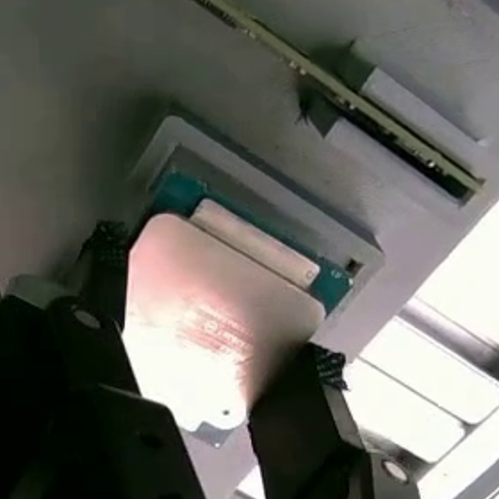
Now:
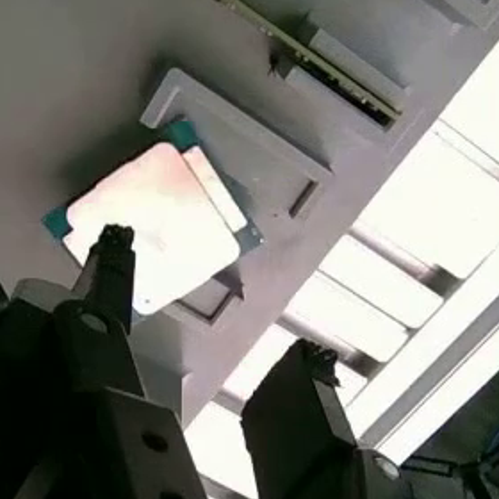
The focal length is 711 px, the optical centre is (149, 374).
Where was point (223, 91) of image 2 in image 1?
[237, 142]
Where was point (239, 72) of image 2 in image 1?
[259, 119]
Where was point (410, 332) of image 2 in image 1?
[468, 428]
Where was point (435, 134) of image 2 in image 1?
out of view
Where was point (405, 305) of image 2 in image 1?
[463, 398]
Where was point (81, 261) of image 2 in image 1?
hidden
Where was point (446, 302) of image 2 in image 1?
out of view
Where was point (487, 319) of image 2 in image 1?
out of view
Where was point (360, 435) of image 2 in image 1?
out of view
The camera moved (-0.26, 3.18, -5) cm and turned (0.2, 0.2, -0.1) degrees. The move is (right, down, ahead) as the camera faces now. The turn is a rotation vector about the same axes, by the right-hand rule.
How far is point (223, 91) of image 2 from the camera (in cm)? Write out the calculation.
In image 1: (237, 142)
Lens distortion: small
Corrected for the turn = (237, 142) rotated by (-0.2, -0.2, 0.1) degrees = (235, 145)
Parallax in y = 145 - 91 = 54 px
Pixels from centre = 145 - 374 = -229 px
Depth = (focal length * move down - pixels from centre * move ahead) / parallax = (711 * 3.18 - (-229) * (-5)) / 54 = (2260.98 - 1145) / 54 = 1115.98 / 54 = 20.7 cm
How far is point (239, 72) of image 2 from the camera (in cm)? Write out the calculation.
In image 1: (259, 119)
Lens distortion: small
Corrected for the turn = (259, 119) rotated by (-0.2, -0.2, 0.1) degrees = (257, 122)
Parallax in y = 122 - 72 = 50 px
Pixels from centre = 122 - 374 = -252 px
Depth = (focal length * move down - pixels from centre * move ahead) / parallax = (711 * 3.18 - (-252) * (-5)) / 50 = (2260.98 - 1260) / 50 = 1000.98 / 50 = 20.0 cm
